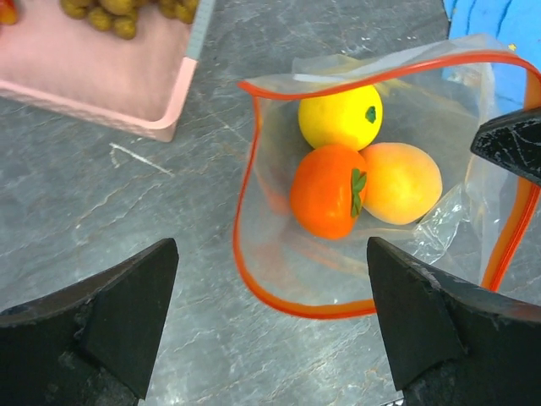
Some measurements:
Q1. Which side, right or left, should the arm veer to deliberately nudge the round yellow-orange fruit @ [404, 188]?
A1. right

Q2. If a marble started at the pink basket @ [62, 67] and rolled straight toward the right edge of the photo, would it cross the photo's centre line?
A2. yes

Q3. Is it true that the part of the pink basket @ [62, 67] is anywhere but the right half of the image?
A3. yes

